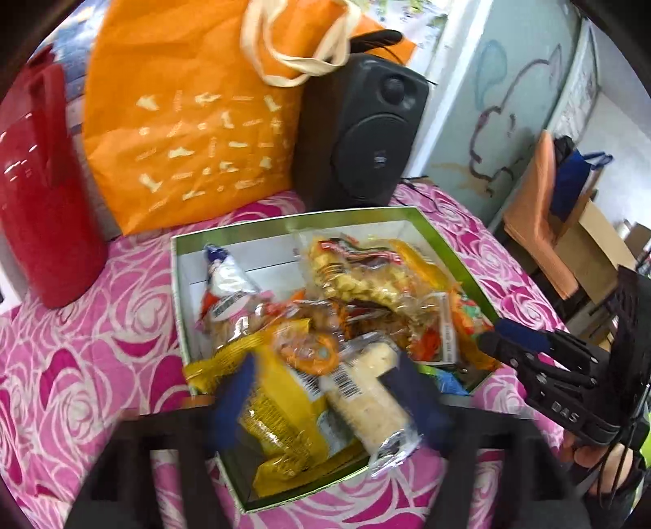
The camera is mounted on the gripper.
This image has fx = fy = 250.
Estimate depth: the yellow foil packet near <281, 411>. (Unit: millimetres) around 119 mm
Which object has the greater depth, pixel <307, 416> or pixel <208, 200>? pixel <208, 200>
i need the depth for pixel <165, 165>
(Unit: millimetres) around 195 mm
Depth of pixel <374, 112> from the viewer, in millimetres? around 212 mm
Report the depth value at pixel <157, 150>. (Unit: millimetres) around 179 mm
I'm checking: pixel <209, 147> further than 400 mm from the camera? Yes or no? no
